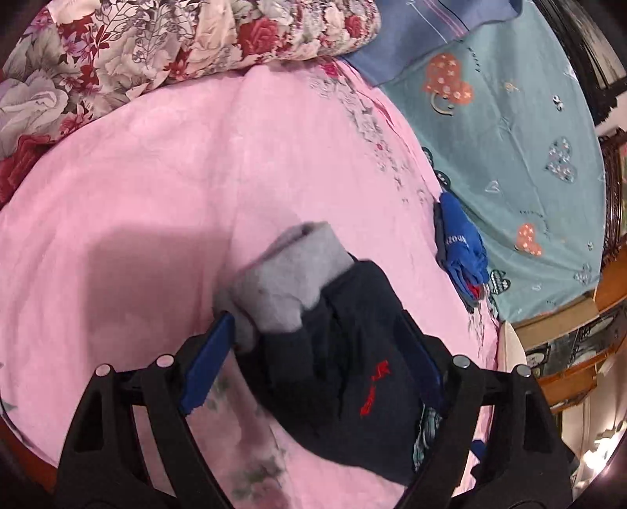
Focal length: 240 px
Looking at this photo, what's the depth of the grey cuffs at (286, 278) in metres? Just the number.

0.124

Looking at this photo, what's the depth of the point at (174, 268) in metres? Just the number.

0.119

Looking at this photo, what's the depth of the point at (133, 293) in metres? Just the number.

0.097

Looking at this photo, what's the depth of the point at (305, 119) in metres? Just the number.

0.279

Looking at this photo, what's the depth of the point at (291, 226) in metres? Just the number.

0.199

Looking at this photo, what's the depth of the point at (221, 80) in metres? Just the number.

0.198

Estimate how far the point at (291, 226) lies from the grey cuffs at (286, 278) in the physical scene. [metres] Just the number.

0.082

